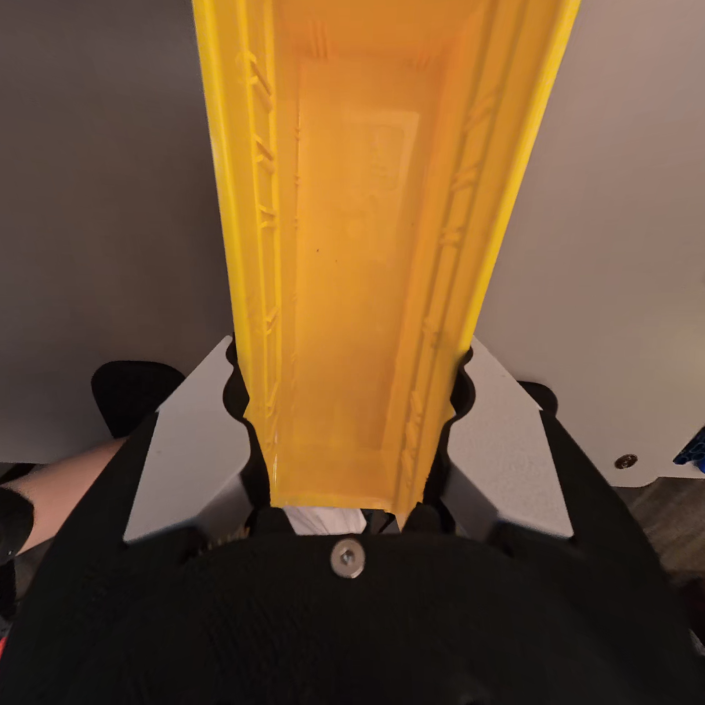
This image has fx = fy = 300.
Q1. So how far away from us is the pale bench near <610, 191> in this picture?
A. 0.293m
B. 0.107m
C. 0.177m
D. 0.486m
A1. A.

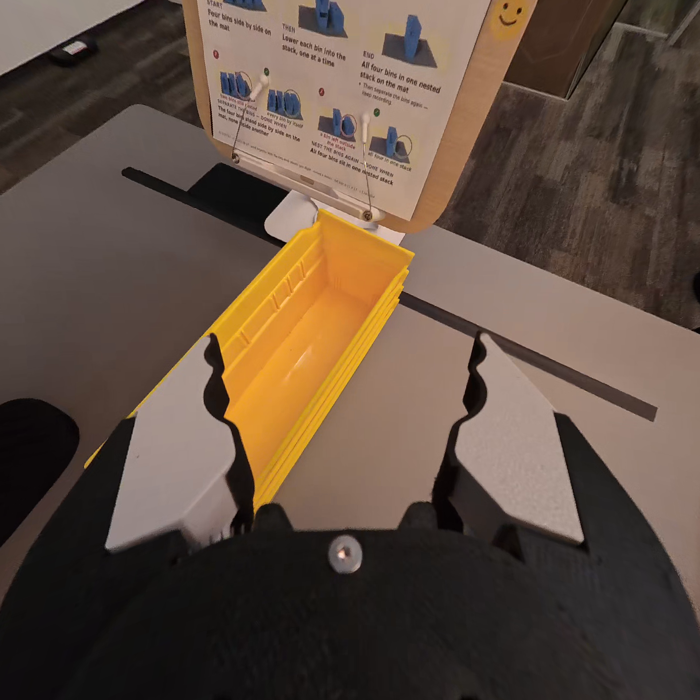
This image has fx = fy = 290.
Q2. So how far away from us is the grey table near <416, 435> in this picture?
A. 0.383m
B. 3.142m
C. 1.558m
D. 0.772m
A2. A.

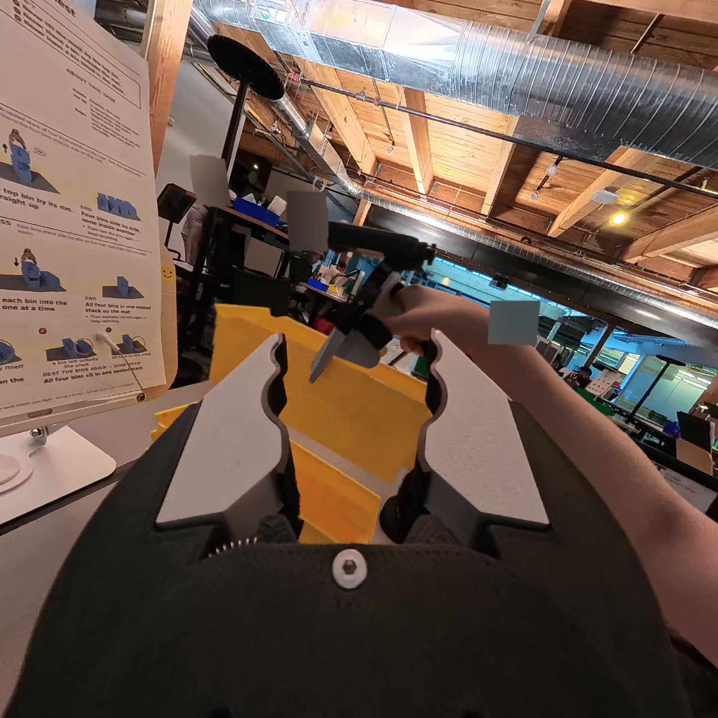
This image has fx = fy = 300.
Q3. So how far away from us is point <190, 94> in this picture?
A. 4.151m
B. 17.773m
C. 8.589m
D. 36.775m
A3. A.

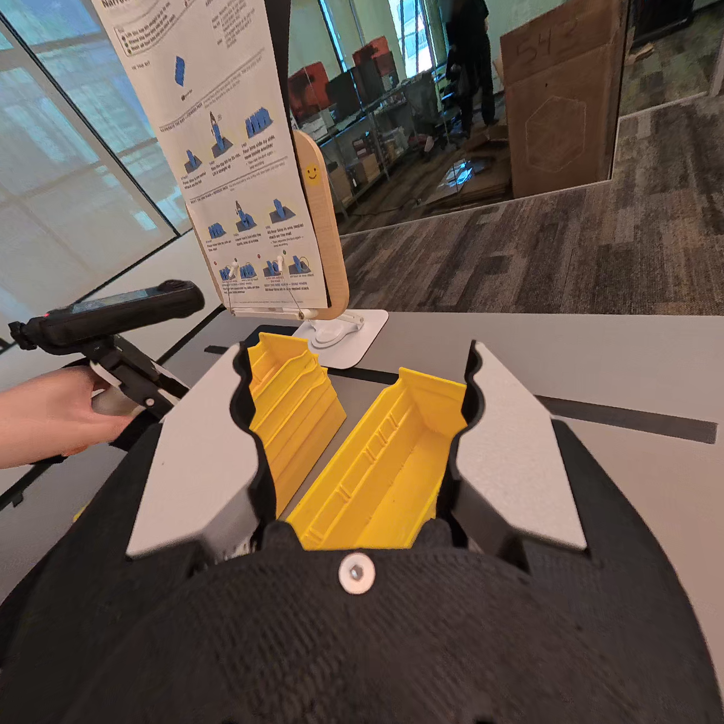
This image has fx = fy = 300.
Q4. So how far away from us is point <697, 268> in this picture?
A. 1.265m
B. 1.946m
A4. A.

